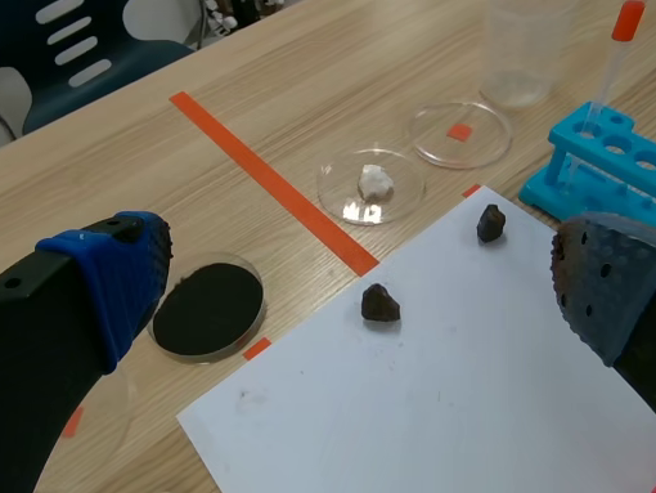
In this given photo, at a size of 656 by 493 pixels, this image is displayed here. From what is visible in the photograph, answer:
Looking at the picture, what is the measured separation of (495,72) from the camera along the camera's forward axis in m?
0.467

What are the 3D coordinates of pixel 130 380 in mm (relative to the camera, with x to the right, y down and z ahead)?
(-135, 92, 344)

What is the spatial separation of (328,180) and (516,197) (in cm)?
15.8

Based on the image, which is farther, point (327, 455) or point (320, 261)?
point (320, 261)

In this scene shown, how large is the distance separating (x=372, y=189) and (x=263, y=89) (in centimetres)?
20.5

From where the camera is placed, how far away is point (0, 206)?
46.7 centimetres

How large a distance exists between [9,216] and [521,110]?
491mm

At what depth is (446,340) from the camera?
34.1 centimetres

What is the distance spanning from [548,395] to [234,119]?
1.246 feet

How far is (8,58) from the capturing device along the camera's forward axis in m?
0.980

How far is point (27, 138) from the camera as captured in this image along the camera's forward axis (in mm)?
530

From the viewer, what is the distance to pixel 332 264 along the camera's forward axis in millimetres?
389

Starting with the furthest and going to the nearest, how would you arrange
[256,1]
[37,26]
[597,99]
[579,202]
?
[256,1] → [37,26] → [579,202] → [597,99]

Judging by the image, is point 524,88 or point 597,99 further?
point 524,88

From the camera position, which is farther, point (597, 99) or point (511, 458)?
point (597, 99)

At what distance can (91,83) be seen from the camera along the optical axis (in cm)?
114.5

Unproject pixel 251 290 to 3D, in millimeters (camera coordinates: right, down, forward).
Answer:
(-57, 32, 376)

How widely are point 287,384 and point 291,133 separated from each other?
25.8cm

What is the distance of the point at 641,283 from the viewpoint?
0.087 metres

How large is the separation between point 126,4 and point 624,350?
1.352 meters

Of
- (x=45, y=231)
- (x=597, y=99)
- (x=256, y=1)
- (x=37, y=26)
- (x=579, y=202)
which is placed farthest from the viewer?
(x=256, y=1)

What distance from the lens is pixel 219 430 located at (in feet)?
1.039

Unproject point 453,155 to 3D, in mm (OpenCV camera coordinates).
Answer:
(111, -82, 451)
